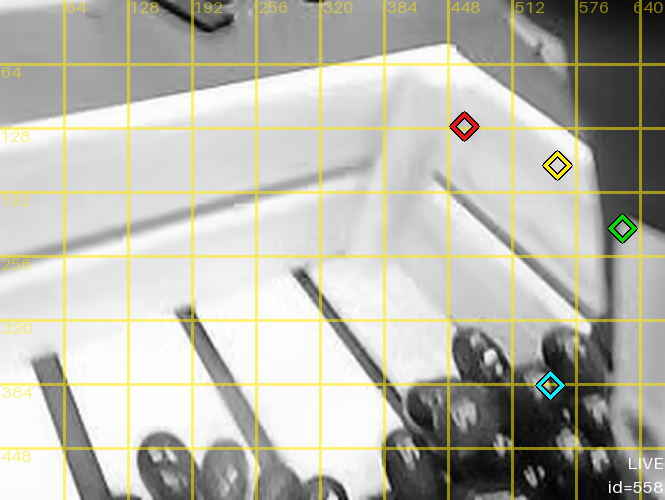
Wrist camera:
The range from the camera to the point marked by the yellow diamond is 28.8cm.
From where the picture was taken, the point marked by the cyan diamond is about 27.3cm away.
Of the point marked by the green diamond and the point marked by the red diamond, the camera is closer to the point marked by the green diamond.
